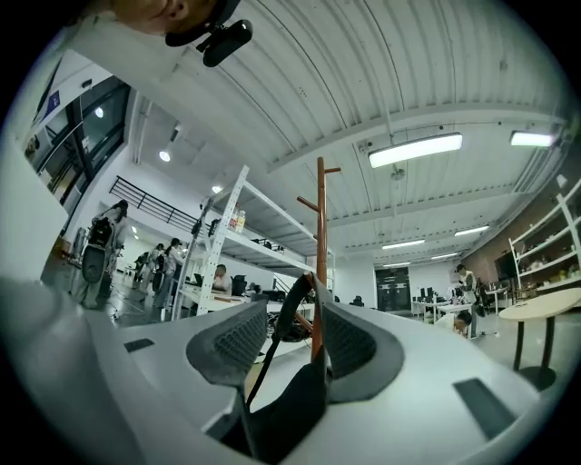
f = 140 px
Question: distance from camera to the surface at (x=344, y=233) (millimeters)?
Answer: 3777

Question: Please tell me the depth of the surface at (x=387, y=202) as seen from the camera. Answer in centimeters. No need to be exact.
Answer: 239

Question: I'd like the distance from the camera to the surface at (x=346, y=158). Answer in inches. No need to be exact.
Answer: 68

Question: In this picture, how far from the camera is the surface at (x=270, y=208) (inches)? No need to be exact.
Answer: 48

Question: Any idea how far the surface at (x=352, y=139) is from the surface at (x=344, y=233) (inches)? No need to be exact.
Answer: 111

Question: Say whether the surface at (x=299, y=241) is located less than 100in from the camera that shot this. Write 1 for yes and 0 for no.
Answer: 1

